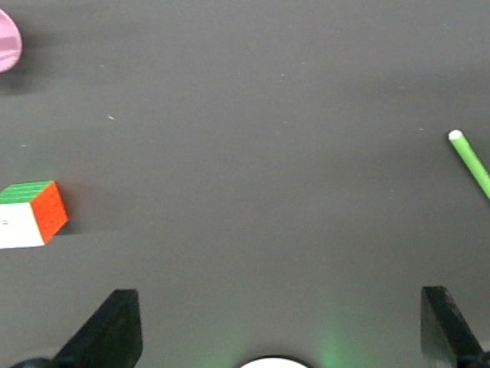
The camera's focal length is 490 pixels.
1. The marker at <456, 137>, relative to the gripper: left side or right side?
right
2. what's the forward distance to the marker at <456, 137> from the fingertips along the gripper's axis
407 mm
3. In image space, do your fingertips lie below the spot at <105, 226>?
yes
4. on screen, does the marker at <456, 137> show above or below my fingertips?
above
